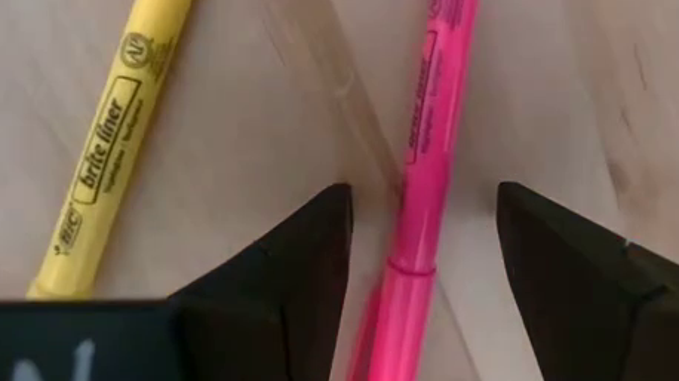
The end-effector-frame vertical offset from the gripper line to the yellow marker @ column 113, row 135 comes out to 1 inch up.
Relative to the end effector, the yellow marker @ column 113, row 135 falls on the left.
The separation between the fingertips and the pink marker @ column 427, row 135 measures 1 inch.
